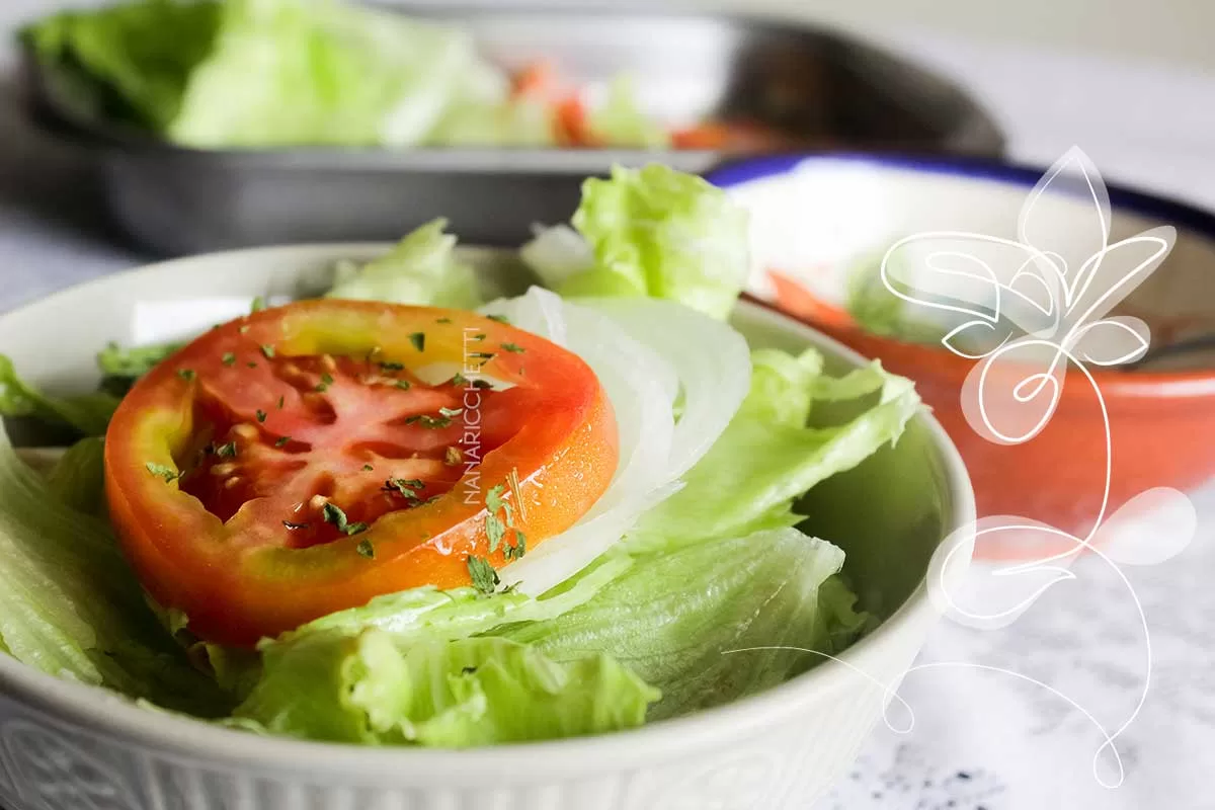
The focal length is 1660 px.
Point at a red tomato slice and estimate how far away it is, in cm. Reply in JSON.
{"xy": [346, 461], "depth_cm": 23.1}
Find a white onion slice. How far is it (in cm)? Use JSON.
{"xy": [639, 407], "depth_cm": 24.5}
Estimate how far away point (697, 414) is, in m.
0.251
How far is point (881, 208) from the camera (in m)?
0.360
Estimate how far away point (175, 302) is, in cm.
28.6
